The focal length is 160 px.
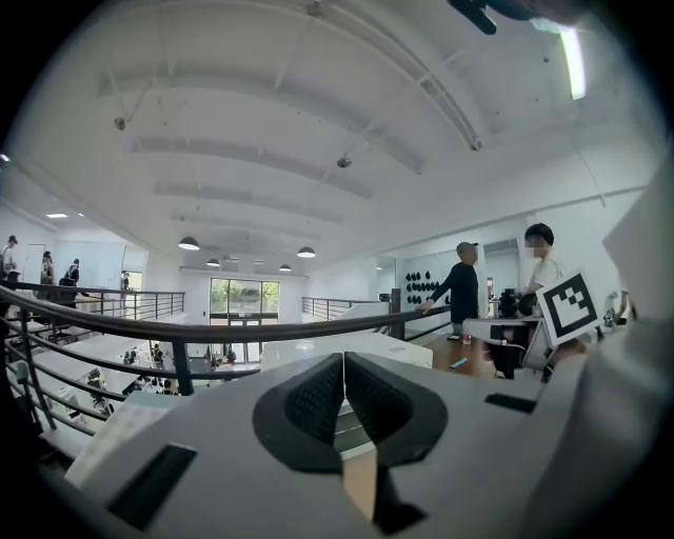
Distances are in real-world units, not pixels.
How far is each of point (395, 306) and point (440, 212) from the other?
2.03 m

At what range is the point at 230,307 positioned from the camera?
19.832ft

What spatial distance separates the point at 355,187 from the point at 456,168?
216.6cm

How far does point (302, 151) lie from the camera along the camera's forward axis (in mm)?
2439

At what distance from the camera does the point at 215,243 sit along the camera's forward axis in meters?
5.32

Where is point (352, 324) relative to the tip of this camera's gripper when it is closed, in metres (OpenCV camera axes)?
(0.077, 0.286, 0.864)

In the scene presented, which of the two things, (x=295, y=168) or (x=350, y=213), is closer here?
(x=295, y=168)

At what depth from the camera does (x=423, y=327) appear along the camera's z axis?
3.82 m

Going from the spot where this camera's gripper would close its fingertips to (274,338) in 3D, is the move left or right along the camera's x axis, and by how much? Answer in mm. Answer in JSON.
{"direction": "left", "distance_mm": 323}

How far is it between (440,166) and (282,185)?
334.4 centimetres

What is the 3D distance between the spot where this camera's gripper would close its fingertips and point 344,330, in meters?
0.89

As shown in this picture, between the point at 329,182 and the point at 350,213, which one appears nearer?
the point at 329,182

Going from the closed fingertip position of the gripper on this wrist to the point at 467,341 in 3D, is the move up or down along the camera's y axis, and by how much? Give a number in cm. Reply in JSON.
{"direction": "down", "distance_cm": 53.5}

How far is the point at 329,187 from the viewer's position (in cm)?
347.8

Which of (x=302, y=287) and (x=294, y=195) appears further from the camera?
(x=302, y=287)

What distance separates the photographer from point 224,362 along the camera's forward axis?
4996 mm

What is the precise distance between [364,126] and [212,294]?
25.318 ft

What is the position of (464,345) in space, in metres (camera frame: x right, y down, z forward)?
(1.029, 0.610, 1.026)

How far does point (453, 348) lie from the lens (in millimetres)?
1009

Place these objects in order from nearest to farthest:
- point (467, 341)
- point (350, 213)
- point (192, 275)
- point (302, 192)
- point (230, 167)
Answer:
1. point (467, 341)
2. point (230, 167)
3. point (302, 192)
4. point (350, 213)
5. point (192, 275)

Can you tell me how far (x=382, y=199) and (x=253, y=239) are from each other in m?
4.73

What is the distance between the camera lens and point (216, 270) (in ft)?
18.48

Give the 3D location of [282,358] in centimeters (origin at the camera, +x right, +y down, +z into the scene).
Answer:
(-13.9, 21.6, 35.3)

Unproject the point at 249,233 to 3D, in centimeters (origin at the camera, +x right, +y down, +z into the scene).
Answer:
(-316.5, -134.8, 509.9)

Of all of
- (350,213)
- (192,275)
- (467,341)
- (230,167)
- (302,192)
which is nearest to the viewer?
(467,341)

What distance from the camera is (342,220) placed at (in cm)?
490.9

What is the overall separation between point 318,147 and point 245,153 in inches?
54.20
